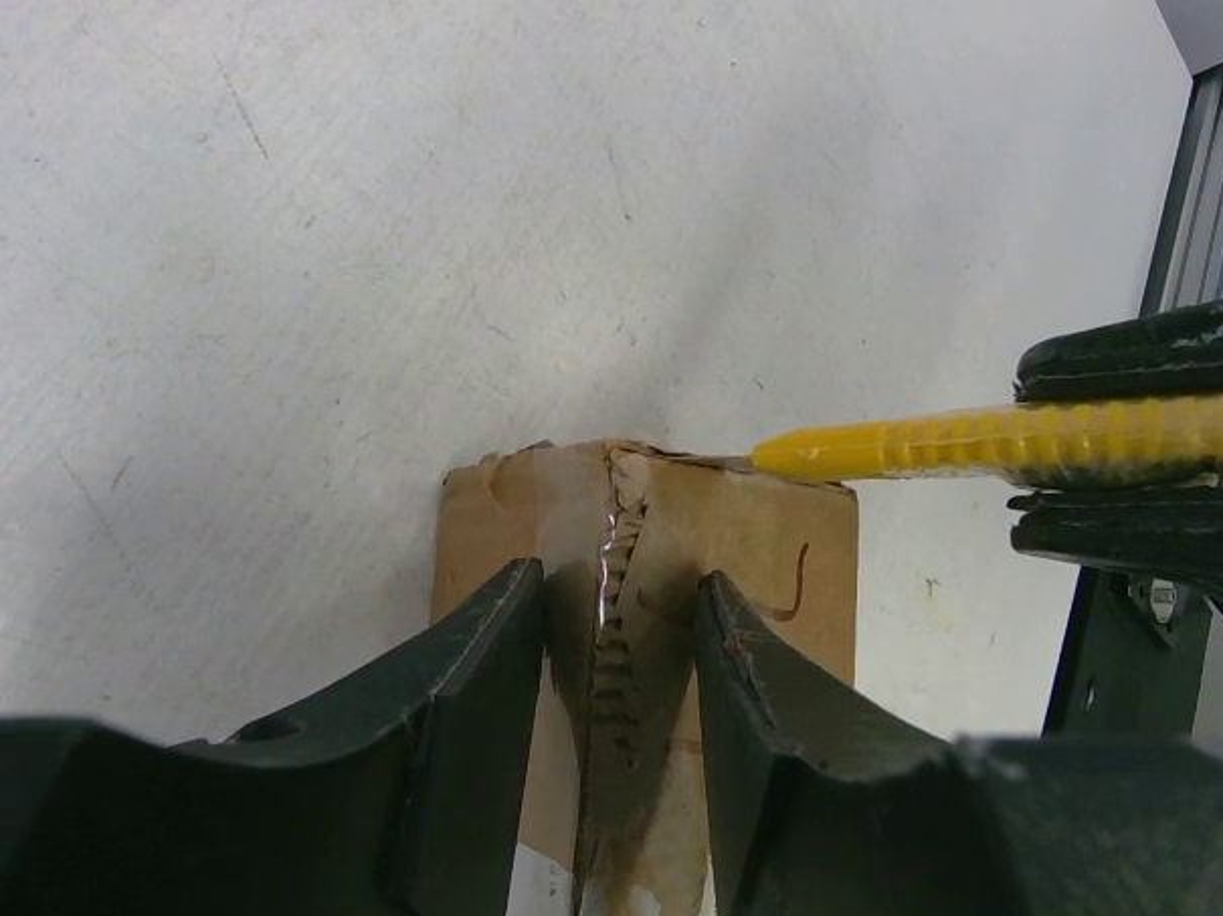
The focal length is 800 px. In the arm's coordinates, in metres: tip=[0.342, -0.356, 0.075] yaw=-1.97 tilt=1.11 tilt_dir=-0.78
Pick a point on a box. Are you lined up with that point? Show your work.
Box: at (627, 520)
Where the gripper would land, going straight down: (615, 585)
Offset right in the picture ≈ -0.004 m
Offset up in the picture ≈ 0.011 m
Picture right, in the arm's axes = (cos(yaw), sin(yaw)) = (cos(-1.97), sin(-1.97)) = (-0.389, -0.921)
Picture up, in the arm's axes = (-sin(yaw), cos(yaw)) = (0.921, -0.389)
Move = offset right × picture right + offset up × picture up = -0.004 × (-0.389, -0.921) + 0.011 × (0.921, -0.389) = (0.012, -0.001) m
Goal = tip + move = (0.342, -0.356) + (0.012, -0.001) = (0.354, -0.357) m
Length of the move = √(0.012² + (-0.001)²) = 0.012 m
Lined up (within 0.02 m)? 0.012 < 0.02, so yes
